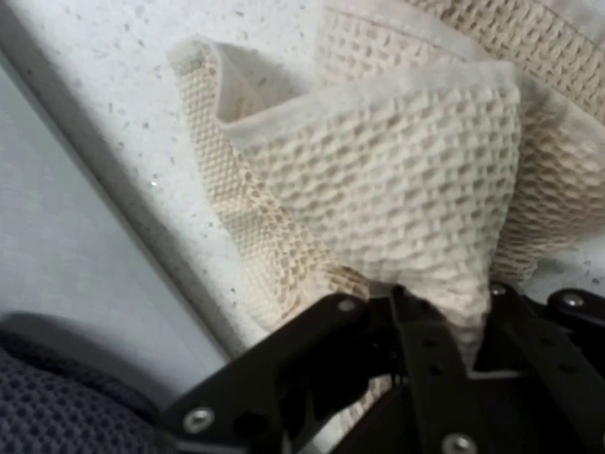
The beige waffle-weave cloth near (391, 177) sits 118 millimetres from the camera.
The camera sees the point at (589, 369) at a depth of 83 millimetres.
Ranking the point at (123, 239) and the point at (503, 346) by depth, the farther comes out as the point at (123, 239).
